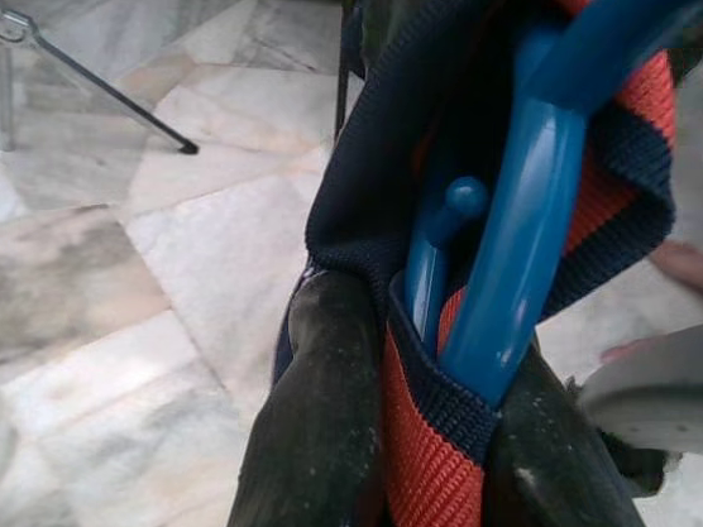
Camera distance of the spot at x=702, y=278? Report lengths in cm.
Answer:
84.8
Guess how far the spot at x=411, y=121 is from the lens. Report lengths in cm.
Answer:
7.2
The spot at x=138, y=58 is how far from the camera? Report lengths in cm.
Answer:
120.3
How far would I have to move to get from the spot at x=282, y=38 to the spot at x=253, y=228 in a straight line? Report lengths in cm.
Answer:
54.6
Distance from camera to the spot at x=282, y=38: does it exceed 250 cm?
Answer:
no
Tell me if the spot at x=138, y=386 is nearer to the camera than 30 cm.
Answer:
no
